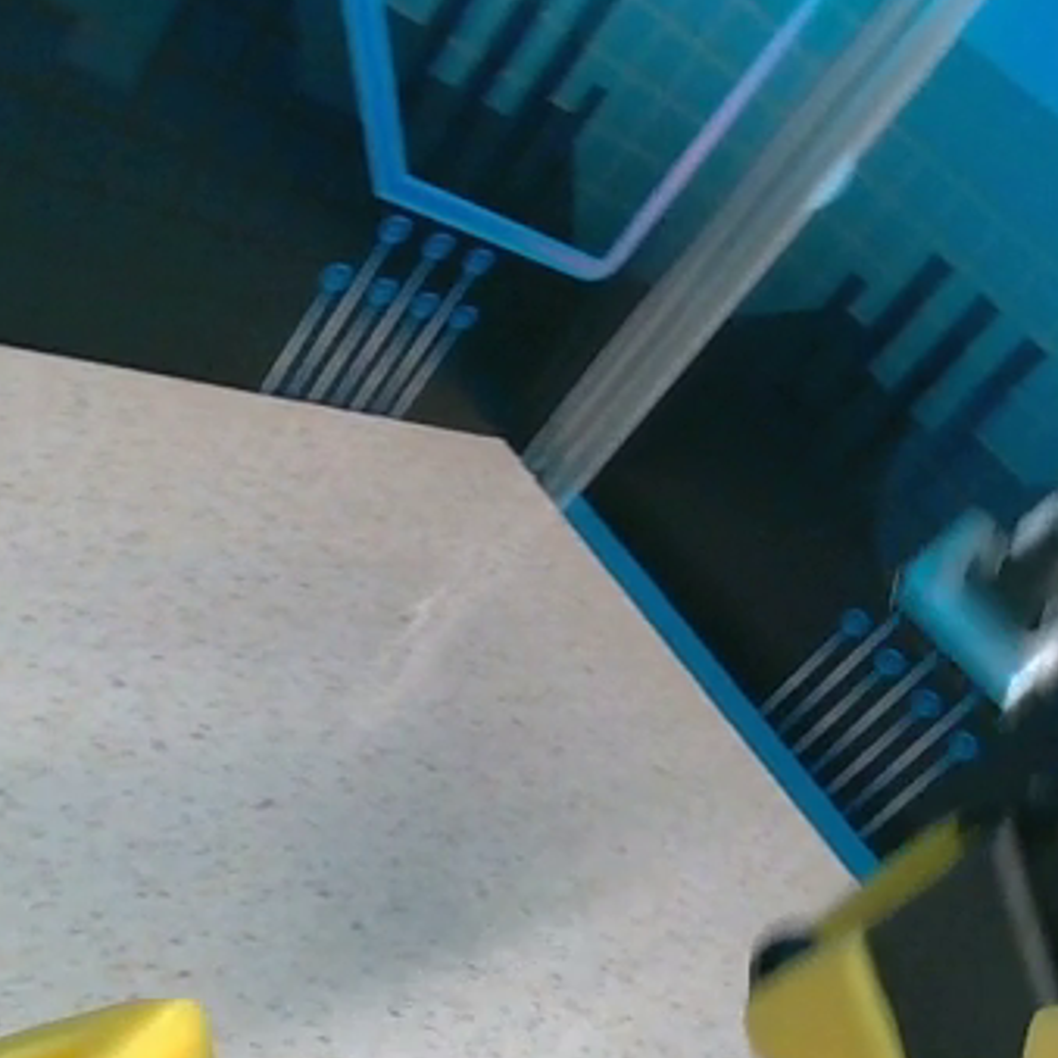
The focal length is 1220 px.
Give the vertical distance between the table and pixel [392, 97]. It's 19.0 cm up.
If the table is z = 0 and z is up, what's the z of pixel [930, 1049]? Its height is 21.0 cm.
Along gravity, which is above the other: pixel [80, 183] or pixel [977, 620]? Pixel [977, 620] is higher.
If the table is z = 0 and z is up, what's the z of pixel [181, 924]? Its height is 0.0 cm.
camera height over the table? The camera is at 32.4 cm.
